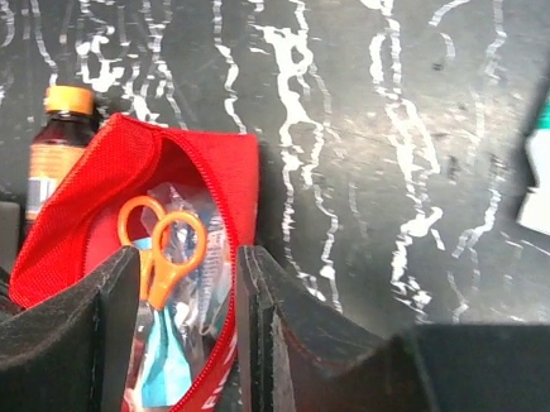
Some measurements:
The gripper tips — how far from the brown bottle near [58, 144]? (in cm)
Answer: 18.9 cm away.
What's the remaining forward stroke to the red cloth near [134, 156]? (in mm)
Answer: Something like 51 mm.
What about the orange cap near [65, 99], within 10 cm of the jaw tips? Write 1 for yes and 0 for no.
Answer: 0
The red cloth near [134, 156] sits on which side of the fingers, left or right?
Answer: Looks like left.
